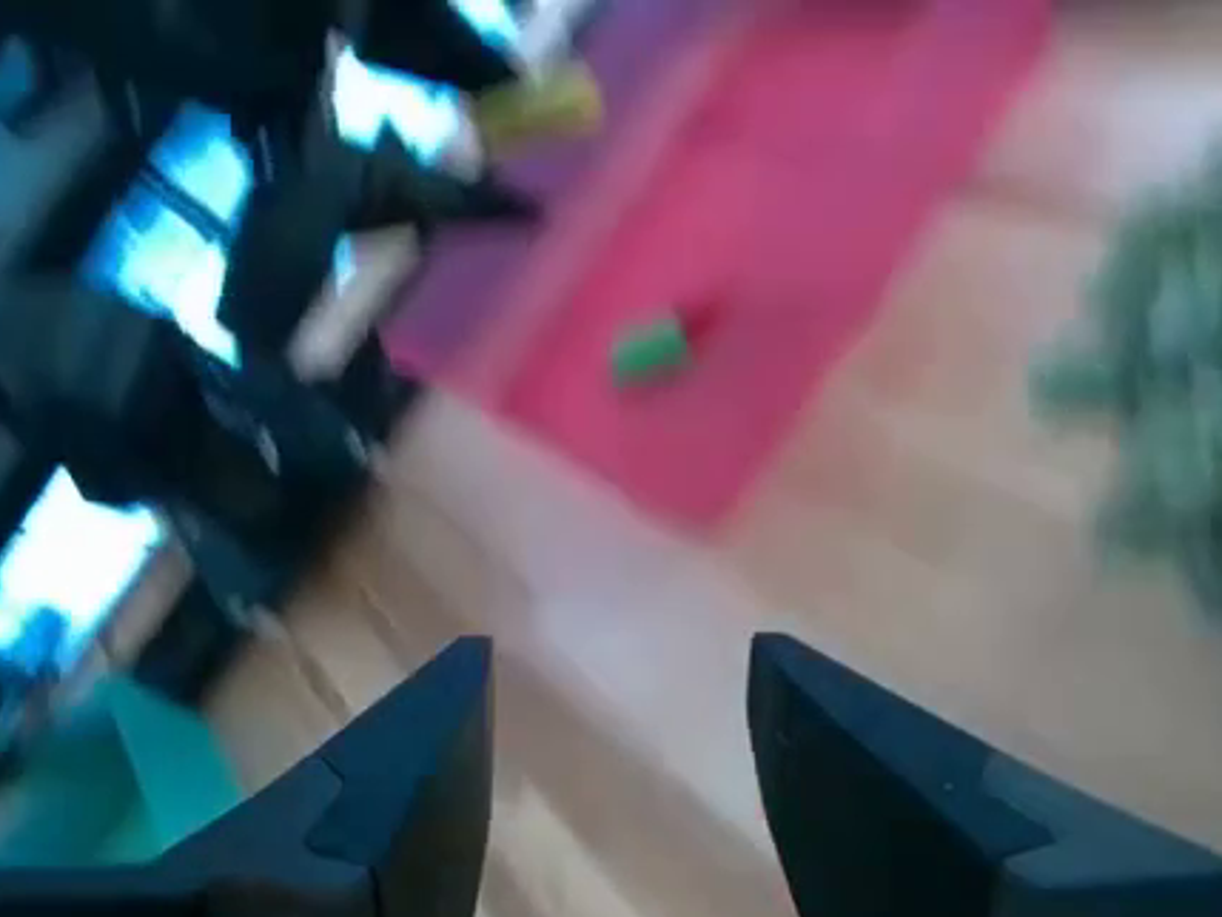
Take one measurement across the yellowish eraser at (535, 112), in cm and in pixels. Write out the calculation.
Physical size: about 5.1 cm
Edge pixels: (480, 131), (599, 92)
Apparent size = sqrt((599 - 480)^2 + (131 - 92)^2) = 125 px
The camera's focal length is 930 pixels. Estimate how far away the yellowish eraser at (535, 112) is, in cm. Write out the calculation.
Distance from the camera = focal length * physical size / apparent size = 930 * 5.1 / 125 = 37.9 cm
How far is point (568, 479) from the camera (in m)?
0.41
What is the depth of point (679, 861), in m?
0.29
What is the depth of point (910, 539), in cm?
29.4
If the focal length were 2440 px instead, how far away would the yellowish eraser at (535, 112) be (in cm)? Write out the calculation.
Distance from the camera = focal length * physical size / apparent size = 2440 * 5.1 / 125 = 99.6 cm
